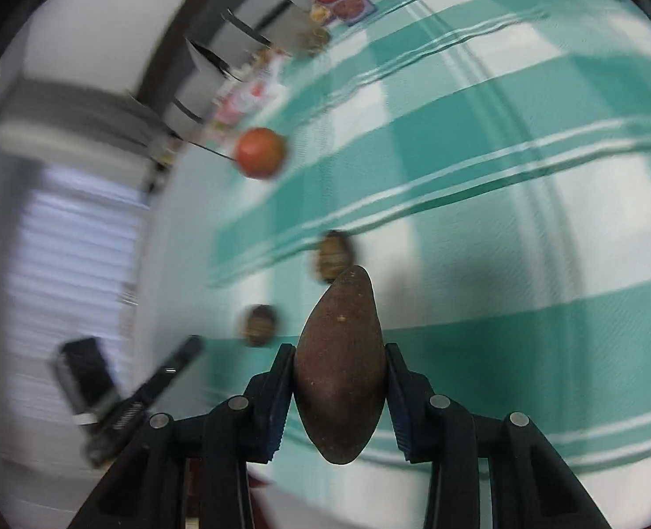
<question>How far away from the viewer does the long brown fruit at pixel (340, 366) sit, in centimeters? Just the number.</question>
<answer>9.0</answer>
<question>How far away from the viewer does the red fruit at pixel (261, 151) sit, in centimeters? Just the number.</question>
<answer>28.7</answer>
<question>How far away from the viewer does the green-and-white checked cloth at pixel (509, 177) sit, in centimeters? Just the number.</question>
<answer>13.4</answer>
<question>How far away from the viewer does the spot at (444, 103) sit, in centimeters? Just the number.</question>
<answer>17.7</answer>
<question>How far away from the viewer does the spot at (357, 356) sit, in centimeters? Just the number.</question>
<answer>9.3</answer>
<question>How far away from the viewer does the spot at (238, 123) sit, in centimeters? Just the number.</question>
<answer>50.0</answer>
